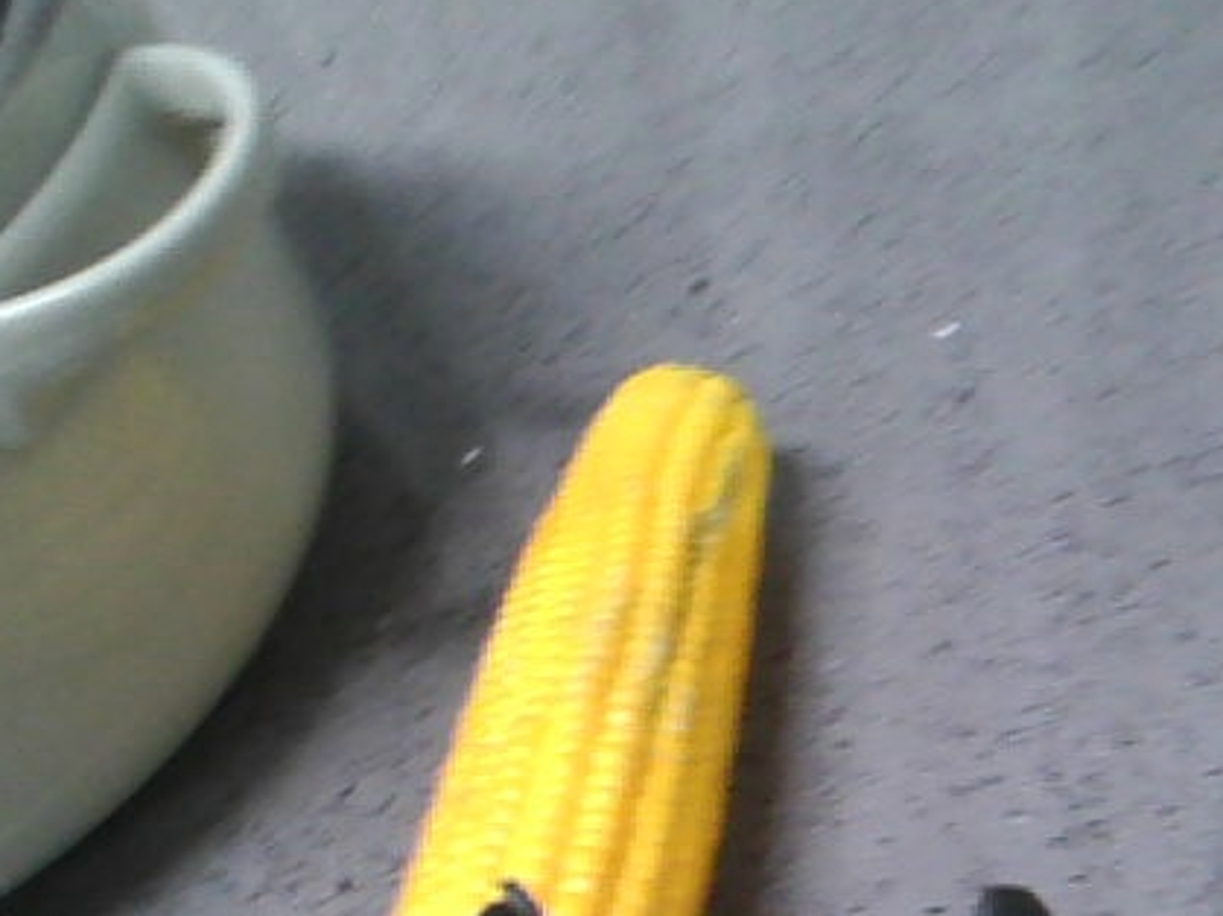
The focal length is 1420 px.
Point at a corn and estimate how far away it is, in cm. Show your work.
Location: (582, 789)
Opposite edges: (472, 699), (724, 783)
Apparent size = √((724 − 472)² + (783 − 699)²) = 266 px
Physical size ≈ 4.5 cm
Distance from the camera = focal length × physical size / apparent size = 1420 × 4.5 / 266 = 24.0 cm
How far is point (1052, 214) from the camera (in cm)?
36.5
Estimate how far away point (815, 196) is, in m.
0.382
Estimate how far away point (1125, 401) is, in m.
0.324
